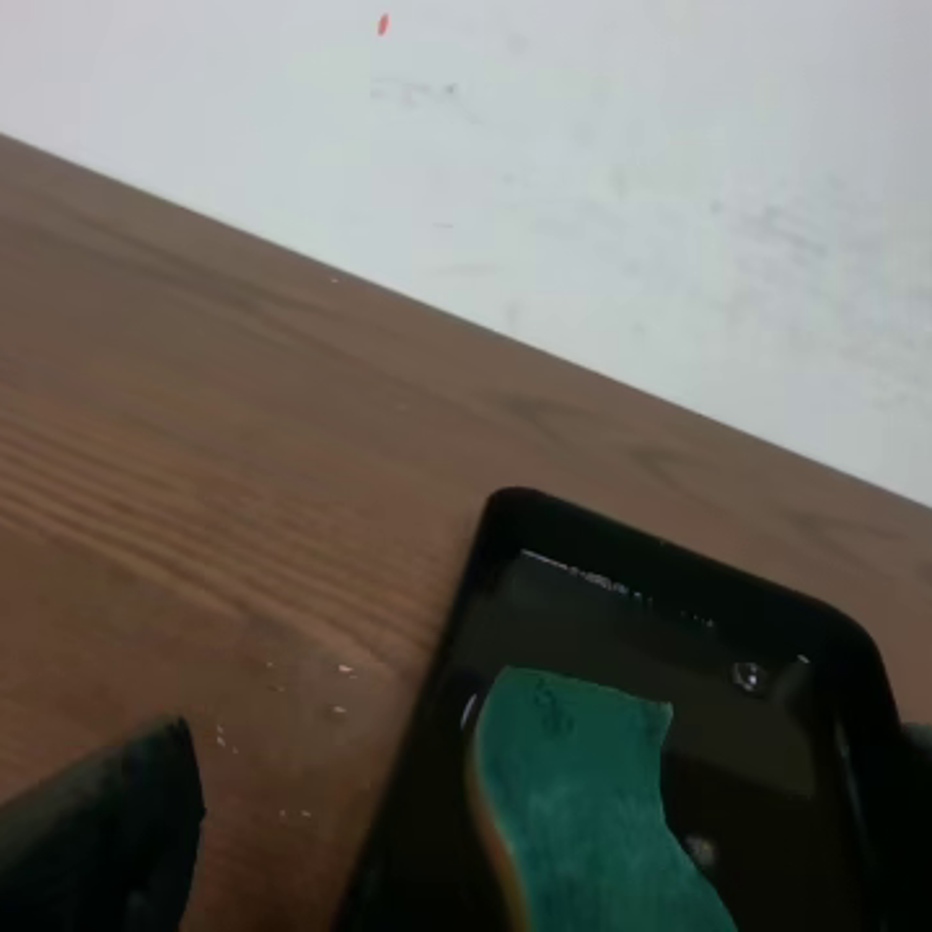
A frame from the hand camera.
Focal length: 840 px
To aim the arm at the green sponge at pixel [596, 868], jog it 0.017 metres to the right and 0.145 metres down.
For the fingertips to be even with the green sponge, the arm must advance 0.100 metres.
